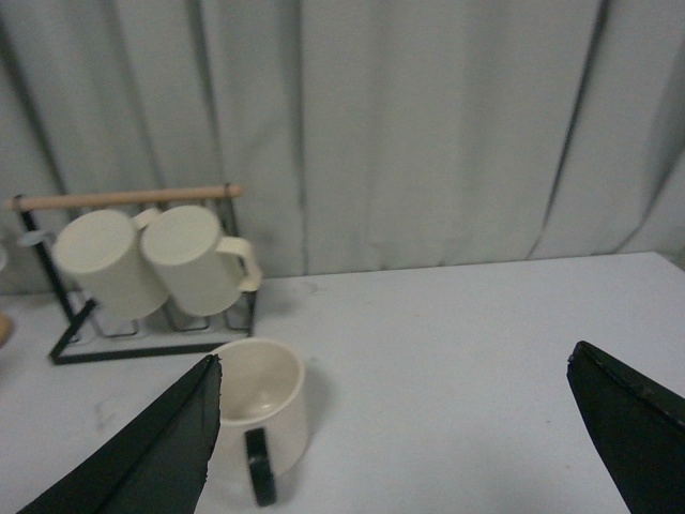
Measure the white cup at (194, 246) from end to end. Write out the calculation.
True size: about 11.7 cm
Edge pixels: (169, 210), (233, 302)
Size in pixels = sqrt((233 - 169)^2 + (302 - 210)^2) = 112 px
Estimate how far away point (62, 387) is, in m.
0.453
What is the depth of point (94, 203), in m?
0.448
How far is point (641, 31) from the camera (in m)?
0.445
